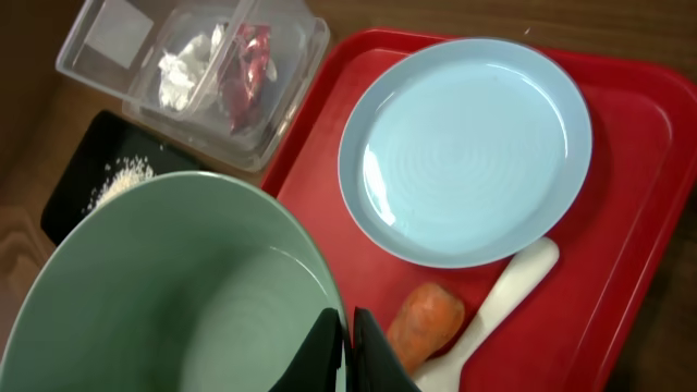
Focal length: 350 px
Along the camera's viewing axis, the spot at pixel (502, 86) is 27.5 cm out.
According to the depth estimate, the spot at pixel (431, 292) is 22.9 cm from the camera.
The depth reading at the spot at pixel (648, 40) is 24.7 cm.
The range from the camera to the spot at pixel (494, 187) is 25.8 cm.
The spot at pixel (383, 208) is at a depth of 29.3 cm.
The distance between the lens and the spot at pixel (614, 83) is 24.2 cm.
